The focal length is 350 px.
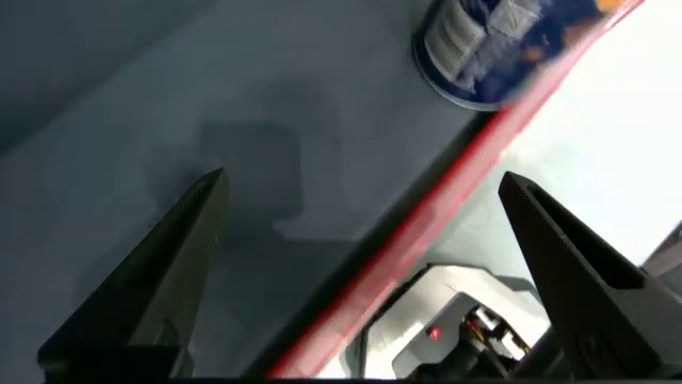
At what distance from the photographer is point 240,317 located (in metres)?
0.148

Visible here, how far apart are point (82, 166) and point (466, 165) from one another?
186 millimetres

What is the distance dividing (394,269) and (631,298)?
106mm

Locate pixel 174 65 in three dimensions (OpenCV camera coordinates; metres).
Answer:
(-0.084, -0.067, 0.177)

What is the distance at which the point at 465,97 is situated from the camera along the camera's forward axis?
181 mm

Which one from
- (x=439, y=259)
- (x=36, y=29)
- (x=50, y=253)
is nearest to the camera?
(x=50, y=253)

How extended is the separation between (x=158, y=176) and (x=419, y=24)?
160 mm

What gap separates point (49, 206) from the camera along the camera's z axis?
15.5cm

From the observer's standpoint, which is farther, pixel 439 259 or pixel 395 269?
pixel 439 259

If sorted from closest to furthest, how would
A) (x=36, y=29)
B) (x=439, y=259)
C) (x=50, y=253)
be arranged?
(x=50, y=253)
(x=36, y=29)
(x=439, y=259)

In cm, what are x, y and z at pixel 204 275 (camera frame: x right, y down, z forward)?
(-4.1, 2.4, 10.7)

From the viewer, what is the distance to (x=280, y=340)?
14.8 cm

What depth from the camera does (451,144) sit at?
180 millimetres

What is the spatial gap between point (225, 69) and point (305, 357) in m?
0.144

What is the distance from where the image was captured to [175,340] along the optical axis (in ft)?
0.287

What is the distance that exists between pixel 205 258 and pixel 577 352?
4.15 inches

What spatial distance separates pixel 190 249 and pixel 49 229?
0.102 metres

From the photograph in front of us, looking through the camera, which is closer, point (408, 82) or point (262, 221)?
point (262, 221)

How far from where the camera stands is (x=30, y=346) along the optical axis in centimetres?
14.0

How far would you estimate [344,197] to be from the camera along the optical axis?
16.5cm

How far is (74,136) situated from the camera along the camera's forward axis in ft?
0.537

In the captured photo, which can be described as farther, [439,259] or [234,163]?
[439,259]

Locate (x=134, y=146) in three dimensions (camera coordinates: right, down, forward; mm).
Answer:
(-96, -24, 164)
